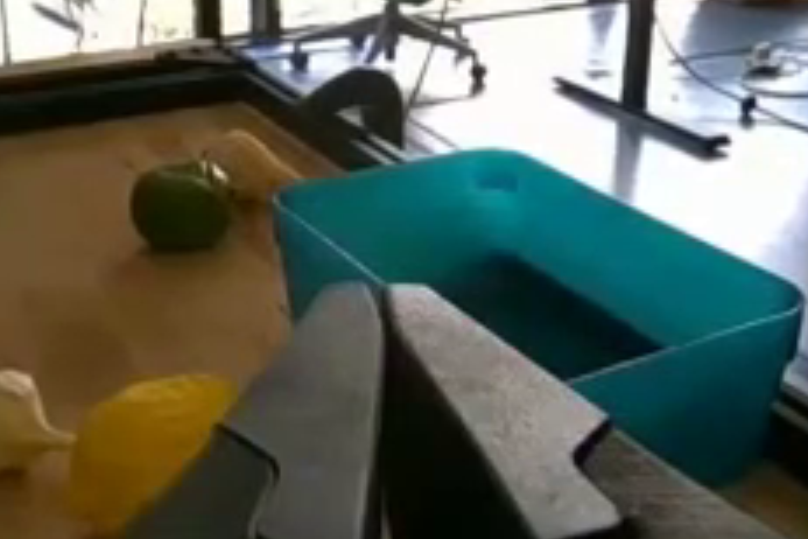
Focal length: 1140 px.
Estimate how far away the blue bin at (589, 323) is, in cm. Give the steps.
Actual span ≈ 20.2 cm
Edges: (296, 187), (777, 387)
Span in pixels = sqrt((777 - 296)^2 + (387 - 187)^2) = 521 px
Distance = focal length * actual span / span in pixels = 1140 * 20.2 / 521 = 44.2 cm
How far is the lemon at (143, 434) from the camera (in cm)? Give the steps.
Actual span ≈ 5.8 cm
Edges: (71, 507), (202, 376)
Span in pixels = sqrt((202 - 71)^2 + (507 - 376)^2) = 185 px
Distance = focal length * actual span / span in pixels = 1140 * 5.8 / 185 = 35.7 cm
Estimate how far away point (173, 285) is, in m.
0.54
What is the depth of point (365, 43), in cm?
379.6
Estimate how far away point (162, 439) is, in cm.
35.5
